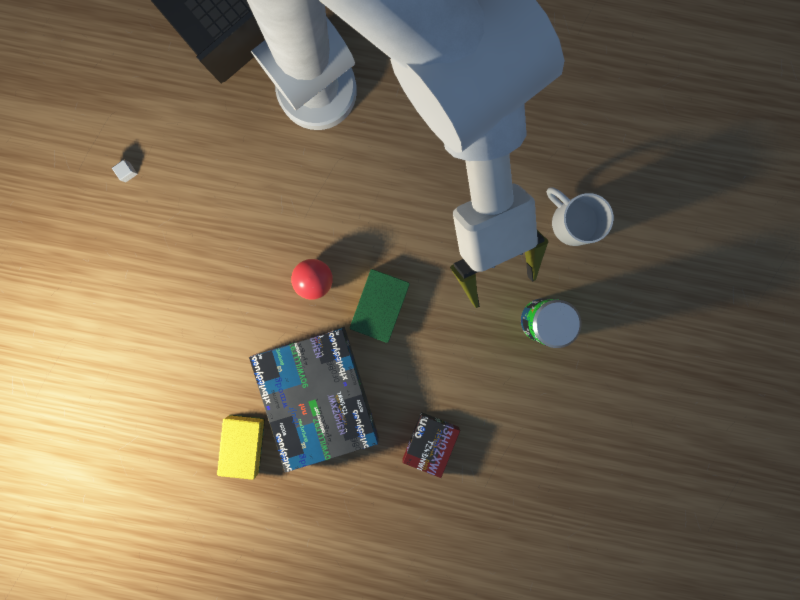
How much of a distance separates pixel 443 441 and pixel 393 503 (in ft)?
0.47

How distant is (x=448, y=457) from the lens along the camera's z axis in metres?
1.08

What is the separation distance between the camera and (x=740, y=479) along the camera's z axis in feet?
3.64

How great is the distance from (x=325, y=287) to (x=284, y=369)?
0.485ft

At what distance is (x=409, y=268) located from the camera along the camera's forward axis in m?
1.10

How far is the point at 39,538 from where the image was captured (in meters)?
1.11

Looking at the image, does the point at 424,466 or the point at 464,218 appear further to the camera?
the point at 424,466

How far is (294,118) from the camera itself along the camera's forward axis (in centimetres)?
106.0

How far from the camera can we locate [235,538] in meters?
1.11

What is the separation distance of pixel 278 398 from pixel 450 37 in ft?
2.30

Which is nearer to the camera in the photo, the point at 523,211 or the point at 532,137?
the point at 523,211

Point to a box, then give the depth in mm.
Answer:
(314, 399), 1052 mm

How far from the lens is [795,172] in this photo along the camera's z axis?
43.16 inches

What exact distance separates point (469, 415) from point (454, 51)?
0.72m

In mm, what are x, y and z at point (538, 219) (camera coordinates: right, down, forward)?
(233, -136, 1098)

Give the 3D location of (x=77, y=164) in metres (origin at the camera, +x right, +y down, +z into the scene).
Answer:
(-0.541, -0.227, 1.094)

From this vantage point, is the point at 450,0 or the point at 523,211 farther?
the point at 523,211

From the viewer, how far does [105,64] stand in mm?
1090

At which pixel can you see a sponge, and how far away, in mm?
(241, 447), 1069 mm
